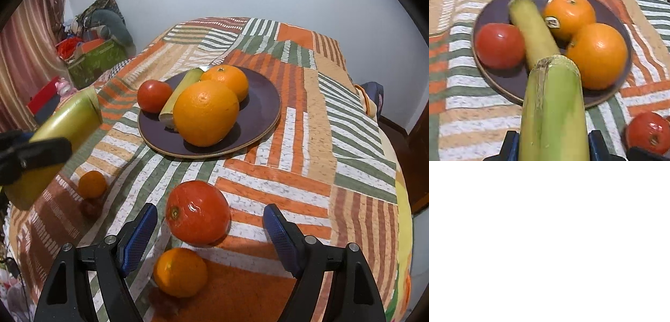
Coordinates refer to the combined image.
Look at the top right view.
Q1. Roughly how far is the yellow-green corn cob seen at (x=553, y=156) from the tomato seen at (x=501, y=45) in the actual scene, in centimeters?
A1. 14.0

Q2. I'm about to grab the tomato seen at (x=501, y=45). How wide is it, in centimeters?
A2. 4.9

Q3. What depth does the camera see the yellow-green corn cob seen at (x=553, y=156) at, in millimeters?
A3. 98

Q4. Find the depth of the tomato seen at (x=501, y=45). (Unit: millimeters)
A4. 211

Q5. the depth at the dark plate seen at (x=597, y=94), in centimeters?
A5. 23.9

